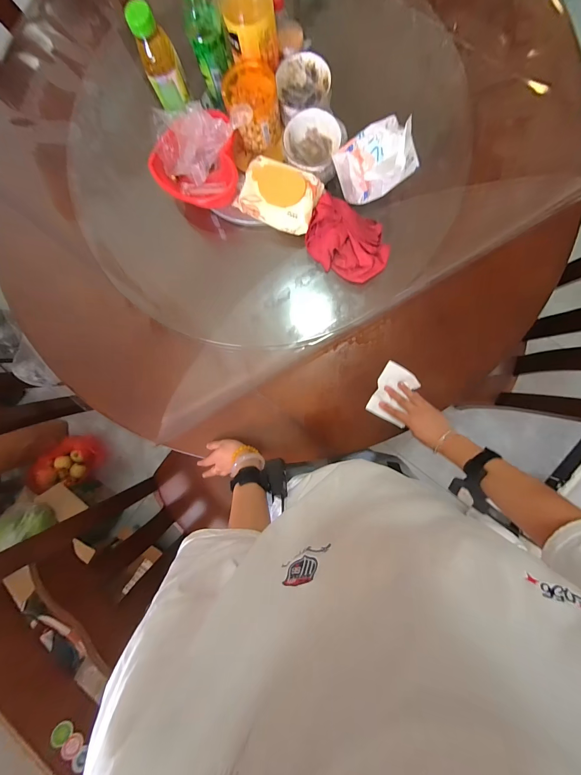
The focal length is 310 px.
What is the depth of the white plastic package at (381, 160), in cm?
56.3
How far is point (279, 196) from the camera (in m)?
0.58
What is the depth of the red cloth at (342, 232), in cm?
61.1
